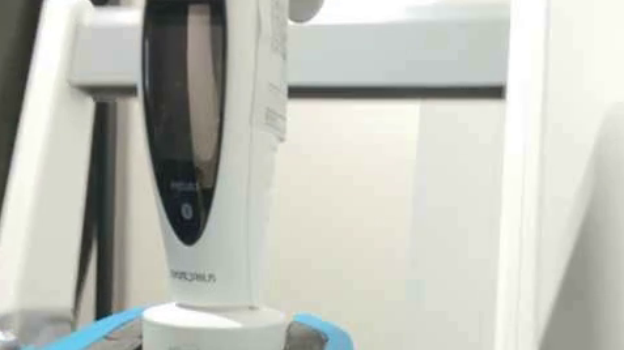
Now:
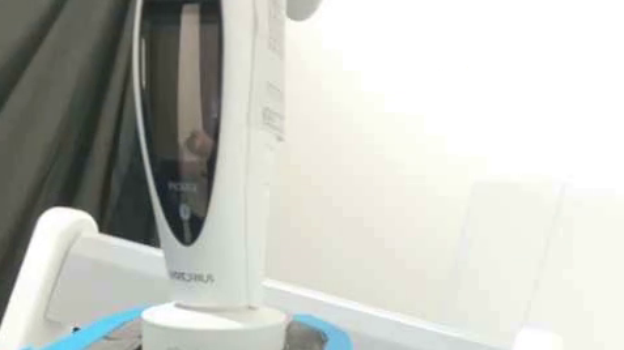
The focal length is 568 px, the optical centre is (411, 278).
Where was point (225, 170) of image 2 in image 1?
moved
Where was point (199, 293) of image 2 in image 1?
moved
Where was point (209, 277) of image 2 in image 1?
moved
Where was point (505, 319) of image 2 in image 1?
hidden
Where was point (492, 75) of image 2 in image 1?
out of view
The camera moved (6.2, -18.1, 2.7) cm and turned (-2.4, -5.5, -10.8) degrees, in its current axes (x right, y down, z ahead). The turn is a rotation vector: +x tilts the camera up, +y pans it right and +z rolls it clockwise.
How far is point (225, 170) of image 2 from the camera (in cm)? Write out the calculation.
Match in image 1: it moved, so can't triangulate
Depth by eye ~ 10.1 cm
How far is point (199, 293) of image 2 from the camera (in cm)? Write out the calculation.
Match in image 1: it moved, so can't triangulate
Depth by eye ~ 10.7 cm
